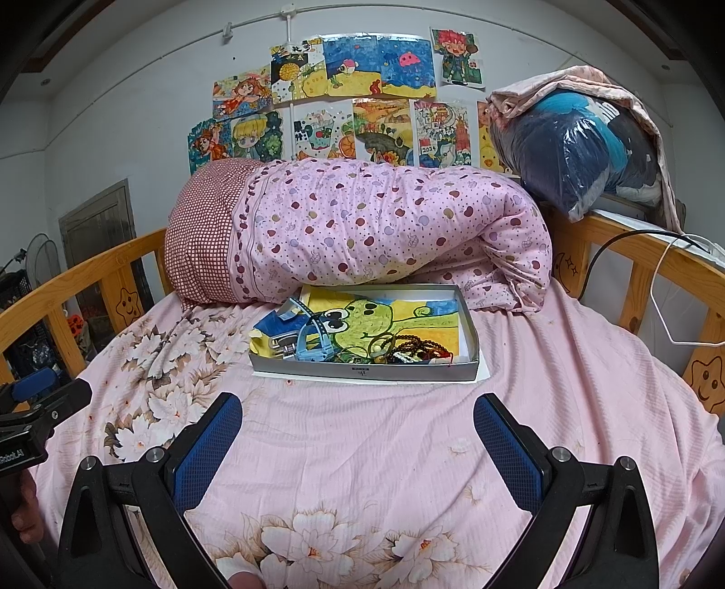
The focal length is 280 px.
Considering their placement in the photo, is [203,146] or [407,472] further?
[203,146]

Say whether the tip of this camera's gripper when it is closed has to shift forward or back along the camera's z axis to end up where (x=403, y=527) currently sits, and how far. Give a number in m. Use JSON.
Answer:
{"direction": "forward", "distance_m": 0.064}

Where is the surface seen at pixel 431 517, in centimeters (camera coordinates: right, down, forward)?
(6.7, 18.4, 19.9)

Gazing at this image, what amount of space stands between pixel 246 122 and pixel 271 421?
1.273 metres

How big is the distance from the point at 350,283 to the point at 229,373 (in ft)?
0.933

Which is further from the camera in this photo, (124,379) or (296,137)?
(296,137)

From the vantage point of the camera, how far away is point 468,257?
0.564 metres

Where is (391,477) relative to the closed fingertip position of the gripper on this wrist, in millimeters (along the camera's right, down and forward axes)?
(32, 127, 117)

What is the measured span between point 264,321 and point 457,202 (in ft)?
1.361

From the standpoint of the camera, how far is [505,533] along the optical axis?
164mm

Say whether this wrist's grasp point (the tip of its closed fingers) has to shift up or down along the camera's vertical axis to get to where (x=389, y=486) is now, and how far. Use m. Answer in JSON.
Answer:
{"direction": "down", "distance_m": 0.131}

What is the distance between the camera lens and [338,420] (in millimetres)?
325

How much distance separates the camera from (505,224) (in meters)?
0.460

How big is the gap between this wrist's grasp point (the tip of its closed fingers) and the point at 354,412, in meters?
0.223

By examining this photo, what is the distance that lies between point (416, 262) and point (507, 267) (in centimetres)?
18.8

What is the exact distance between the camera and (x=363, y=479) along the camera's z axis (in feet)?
0.814

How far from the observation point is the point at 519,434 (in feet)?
0.244

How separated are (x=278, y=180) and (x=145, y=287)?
4.533ft

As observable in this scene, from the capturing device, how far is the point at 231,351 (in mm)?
479

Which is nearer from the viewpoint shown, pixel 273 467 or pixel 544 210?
pixel 273 467

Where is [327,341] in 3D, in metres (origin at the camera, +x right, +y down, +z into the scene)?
(-0.052, 0.046, 0.481)

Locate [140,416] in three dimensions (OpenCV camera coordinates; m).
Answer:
(-0.333, 0.154, 0.309)

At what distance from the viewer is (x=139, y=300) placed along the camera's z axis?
0.584 metres

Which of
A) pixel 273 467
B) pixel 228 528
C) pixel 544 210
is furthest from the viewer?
pixel 544 210

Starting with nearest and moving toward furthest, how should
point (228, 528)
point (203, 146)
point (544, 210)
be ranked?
point (228, 528) → point (544, 210) → point (203, 146)

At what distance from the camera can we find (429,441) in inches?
11.06

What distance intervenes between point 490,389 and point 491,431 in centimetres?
28.1
